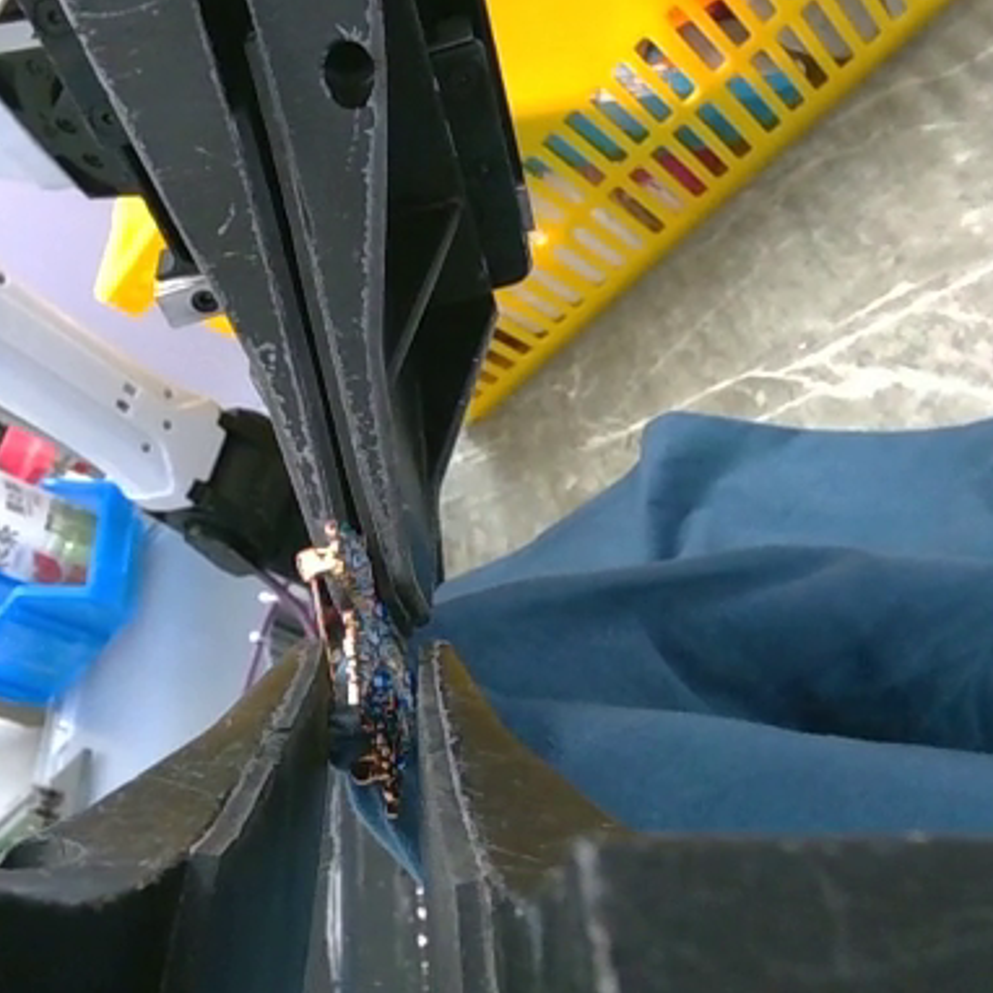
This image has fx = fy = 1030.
Query: How much more forward travel do the fingers need to be level with the garment at pixel (944, 630), in metres? A rough figure will do. Just the number.
Result: 0.07
Query: lateral offset of the garment at pixel (944, 630) from the gripper fingers, in metres? A rough figure will do.
Result: right by 0.14
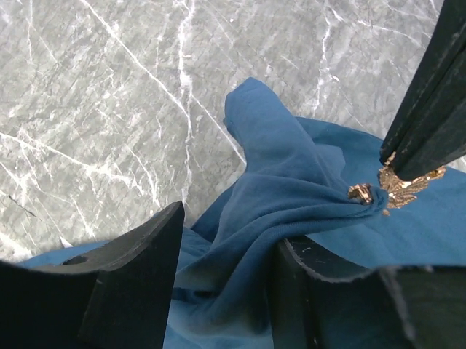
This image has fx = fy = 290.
Query: lateral offset of the garment at pixel (290, 193) from the gripper fingers, in metres? A rough figure will do.
Result: right by 0.03
